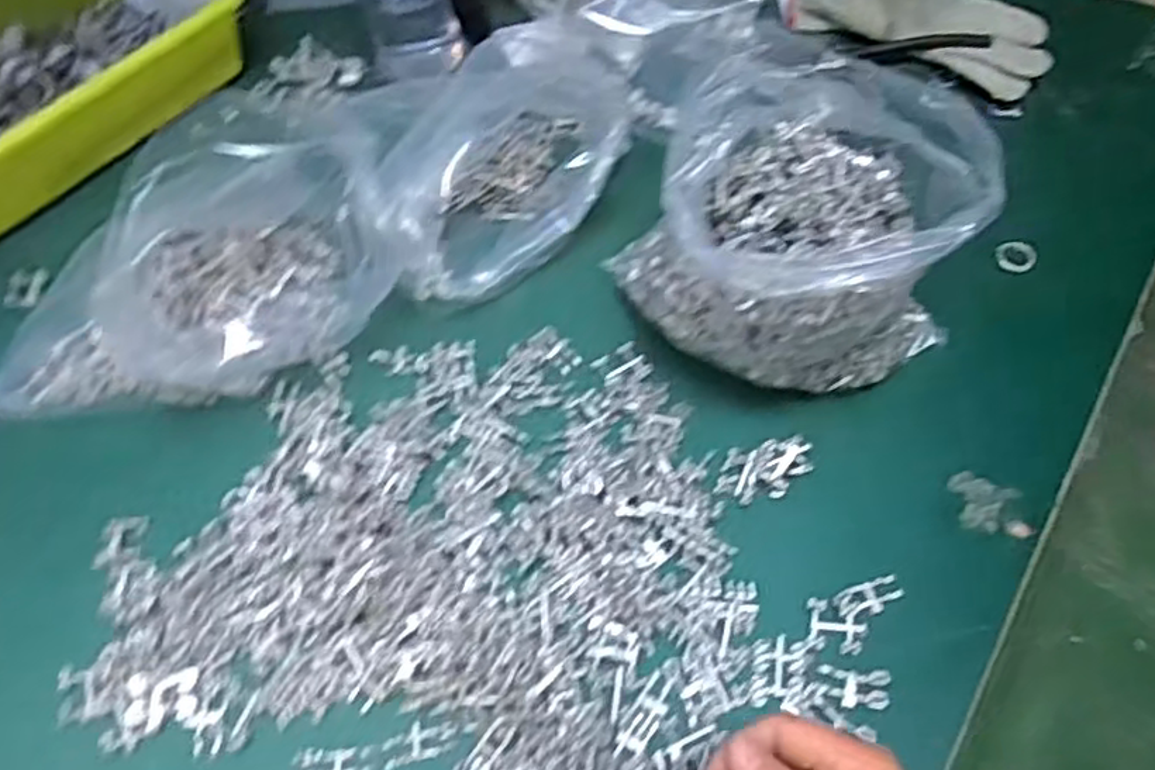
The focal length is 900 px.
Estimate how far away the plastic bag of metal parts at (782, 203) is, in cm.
46.4
